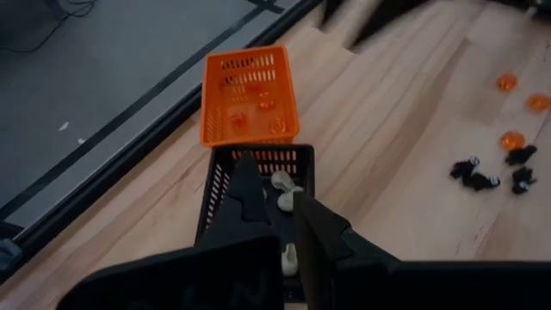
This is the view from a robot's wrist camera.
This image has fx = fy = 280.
[request] How much deeper does the surface at (156, 88) sit in the image than the surface at (144, 147)? A rough figure will do. Reply in plain English.
[reply] Depth difference is 1.3 m.
[request] i need the depth for the surface at (157, 27)
A rough figure will do. Reply in plain English.
[reply] Looks like 2.0 m.
[request] In three-dimensional space, how far apart are the surface at (533, 244) and the surface at (156, 88)? A rough figure will do. Reply in plain English.
[reply] That's roughly 1.8 m.
[request] Who's farther from the camera here, the surface at (533, 244) or the surface at (162, 58)? Reply in plain English.
[reply] The surface at (162, 58), it's more distant.
[request] Need depth of the surface at (36, 63) from the camera. A rough figure will do. Reply in plain English.
[reply] 1.9 m or so.
[request] Need depth of the surface at (176, 24) from the camera. A rough figure will do. Reply in plain English.
[reply] Roughly 2.0 m.
[request] What distance is there between the surface at (157, 27) and the surface at (162, 58)? A rough figure will do. Reply in plain English.
[reply] Around 0.3 m, point to point.
[request] Between the surface at (176, 24) and the surface at (144, 147), what's the distance? A rough figure will do. Reply in plain English.
[reply] approx 1.9 m
